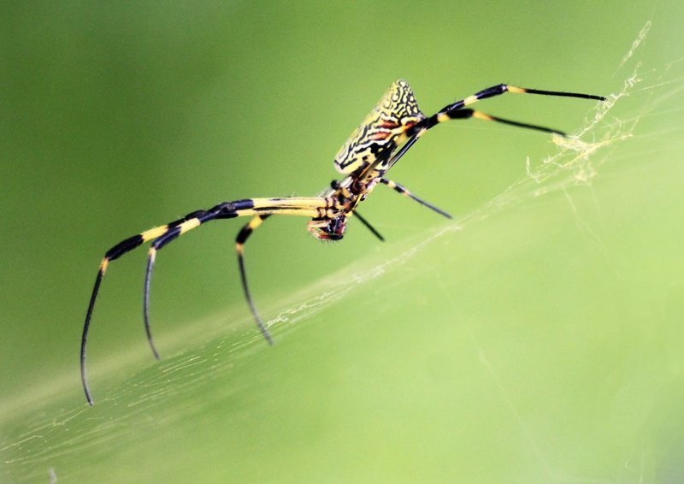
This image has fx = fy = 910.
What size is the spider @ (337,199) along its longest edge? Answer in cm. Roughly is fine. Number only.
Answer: 8
